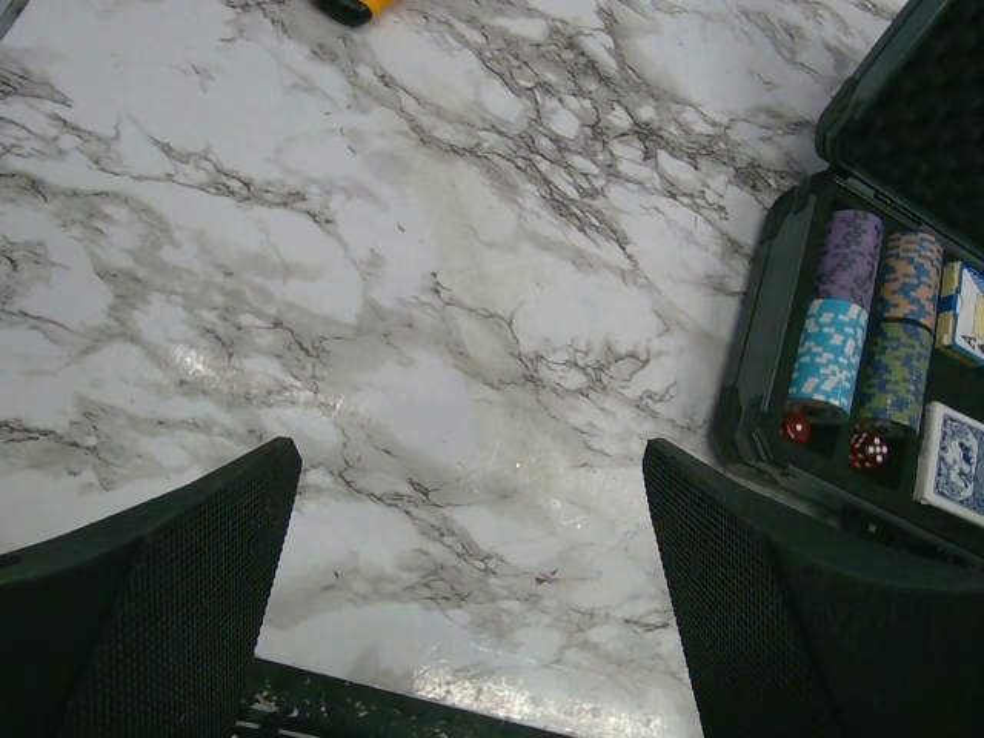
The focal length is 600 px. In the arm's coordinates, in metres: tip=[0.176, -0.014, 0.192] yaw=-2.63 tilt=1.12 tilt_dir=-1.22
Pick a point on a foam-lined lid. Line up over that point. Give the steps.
Foam-lined lid: at (903, 123)
Spot straight below the gripper: (377, 485)
Error right in the picture ≈ 0.333 m
Error up in the picture ≈ 0.241 m
Picture right, in the arm's axes = (cos(yaw), sin(yaw)) = (cos(-2.63), sin(-2.63)) = (-0.872, -0.490)
Picture up, in the arm's axes = (-sin(yaw), cos(yaw)) = (0.490, -0.872)
Move = error right × picture right + error up × picture up = 0.333 × (-0.872, -0.490) + 0.241 × (0.490, -0.872) = (-0.172, -0.373) m
Target = tip + move = (0.176, -0.014) + (-0.172, -0.373) = (0.004, -0.387) m
Distance to move = √((-0.172)² + (-0.373)²) = 0.411 m
Lined up before the move (within 0.02 m)? 0.411 ≥ 0.02, so no
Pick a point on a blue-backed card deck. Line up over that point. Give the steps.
Blue-backed card deck: at (950, 460)
Spot straight below the gripper: (377, 485)
Error right in the picture ≈ 0.345 m
Error up in the picture ≈ 0.015 m
Picture right, in the arm's axes = (cos(yaw), sin(yaw)) = (cos(-2.63), sin(-2.63)) = (-0.872, -0.490)
Picture up, in the arm's axes = (-sin(yaw), cos(yaw)) = (0.490, -0.872)
Move = error right × picture right + error up × picture up = 0.345 × (-0.872, -0.490) + 0.015 × (0.490, -0.872) = (-0.293, -0.182) m
Target = tip + move = (0.176, -0.014) + (-0.293, -0.182) = (-0.117, -0.196) m
Distance to move = √((-0.293)² + (-0.182)²) = 0.345 m
Lined up before the move (within 0.02 m)? 0.345 ≥ 0.02, so no
